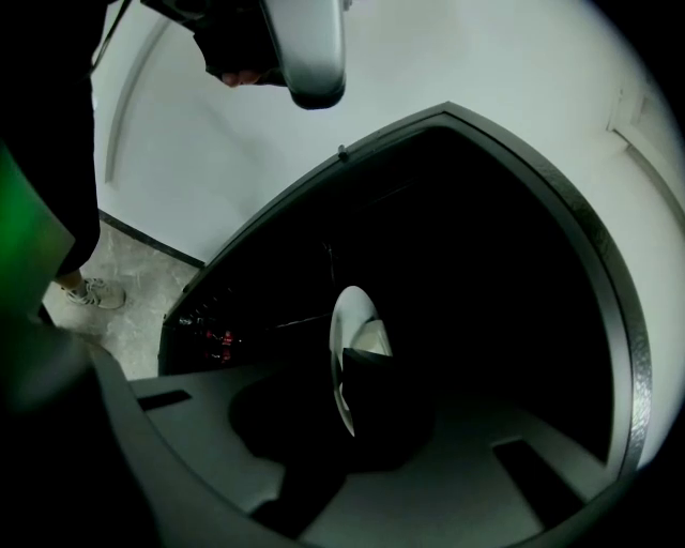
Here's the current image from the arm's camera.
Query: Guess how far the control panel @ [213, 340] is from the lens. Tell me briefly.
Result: It's about 18.8 inches away.
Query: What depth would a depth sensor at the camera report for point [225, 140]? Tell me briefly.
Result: Approximately 10.8 inches.
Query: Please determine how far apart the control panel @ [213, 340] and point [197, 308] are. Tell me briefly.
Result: About 8.8 inches apart.
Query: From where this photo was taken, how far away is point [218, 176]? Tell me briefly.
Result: About 13.4 inches.
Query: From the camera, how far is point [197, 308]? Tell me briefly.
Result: 13.5 inches or so.
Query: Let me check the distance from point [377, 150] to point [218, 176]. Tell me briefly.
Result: Close to 18.5 inches.
